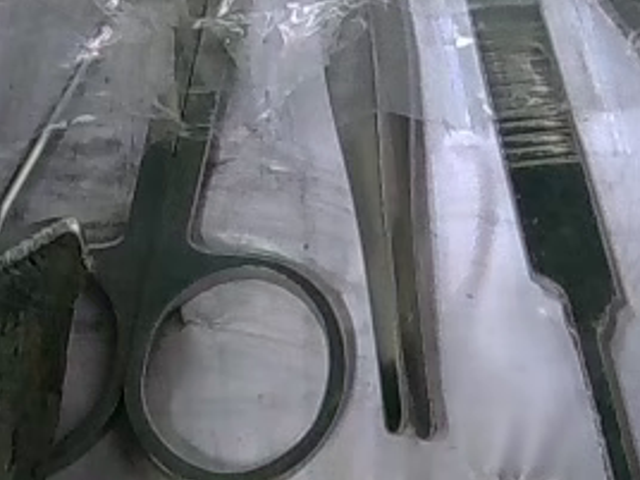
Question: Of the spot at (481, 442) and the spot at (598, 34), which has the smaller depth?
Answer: The spot at (481, 442).

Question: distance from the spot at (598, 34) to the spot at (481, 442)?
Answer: 55mm.

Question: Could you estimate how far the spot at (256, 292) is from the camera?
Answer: 101mm.

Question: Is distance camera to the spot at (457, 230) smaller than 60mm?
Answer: No.

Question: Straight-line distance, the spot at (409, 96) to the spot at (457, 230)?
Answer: 19mm.

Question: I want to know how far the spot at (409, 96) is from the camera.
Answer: 112mm.

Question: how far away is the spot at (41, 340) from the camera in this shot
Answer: 91mm.

